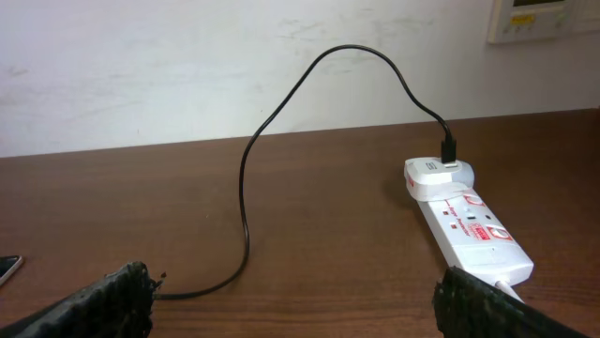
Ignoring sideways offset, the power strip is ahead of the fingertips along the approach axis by 15.0cm.
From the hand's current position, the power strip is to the right.
